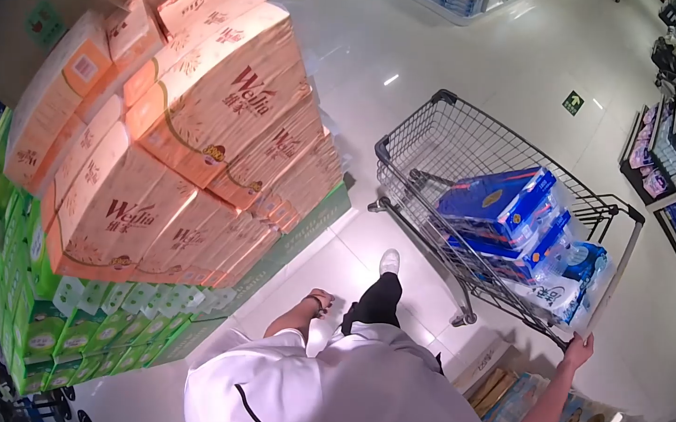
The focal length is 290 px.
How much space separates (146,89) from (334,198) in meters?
1.014

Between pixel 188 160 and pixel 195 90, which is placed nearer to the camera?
pixel 195 90

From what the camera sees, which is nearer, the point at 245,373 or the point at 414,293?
the point at 245,373

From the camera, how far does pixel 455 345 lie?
1.365 m

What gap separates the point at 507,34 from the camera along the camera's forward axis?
1807 mm

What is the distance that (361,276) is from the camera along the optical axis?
58.92 inches

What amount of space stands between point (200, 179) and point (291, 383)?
1.551ft

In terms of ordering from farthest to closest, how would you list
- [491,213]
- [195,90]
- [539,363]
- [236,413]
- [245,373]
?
[539,363], [491,213], [195,90], [245,373], [236,413]

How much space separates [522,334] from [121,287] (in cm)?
184.9

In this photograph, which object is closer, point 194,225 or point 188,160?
point 188,160

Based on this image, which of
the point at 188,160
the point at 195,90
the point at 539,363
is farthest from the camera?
the point at 539,363

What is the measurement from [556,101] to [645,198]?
3.608 ft

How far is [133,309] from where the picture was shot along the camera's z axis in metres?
0.699

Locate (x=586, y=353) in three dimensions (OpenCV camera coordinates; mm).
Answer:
(581, 358, 435)

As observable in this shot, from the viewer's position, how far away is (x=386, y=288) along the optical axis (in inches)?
54.24

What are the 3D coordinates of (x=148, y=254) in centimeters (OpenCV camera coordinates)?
(-46.8, 10.5, 59.2)

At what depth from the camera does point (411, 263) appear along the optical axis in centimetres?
144.6

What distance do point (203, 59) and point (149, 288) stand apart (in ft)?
2.179

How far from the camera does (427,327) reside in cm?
139.1

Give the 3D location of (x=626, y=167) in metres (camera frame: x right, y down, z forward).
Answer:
(2.114, -0.319, 1.313)

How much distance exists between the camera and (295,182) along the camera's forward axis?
95.1 cm

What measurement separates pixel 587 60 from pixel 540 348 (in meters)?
2.351

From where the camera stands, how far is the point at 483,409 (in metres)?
0.932
